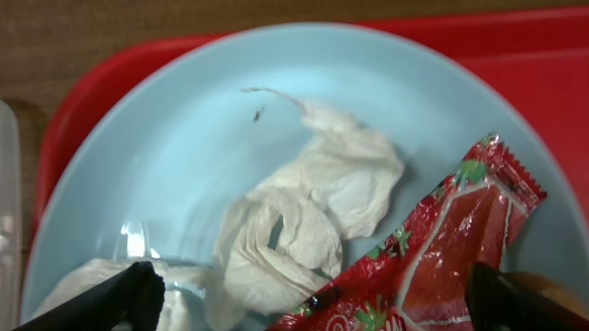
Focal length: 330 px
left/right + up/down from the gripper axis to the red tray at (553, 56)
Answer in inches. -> Right: 4.5 in, up: 2.0 in
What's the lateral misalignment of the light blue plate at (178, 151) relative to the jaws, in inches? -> Left: 2.2 in
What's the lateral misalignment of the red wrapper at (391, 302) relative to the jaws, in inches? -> Right: 1.0 in
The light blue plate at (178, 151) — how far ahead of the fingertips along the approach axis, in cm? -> 5.4 cm
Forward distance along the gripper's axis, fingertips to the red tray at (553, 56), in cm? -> 9.3 cm
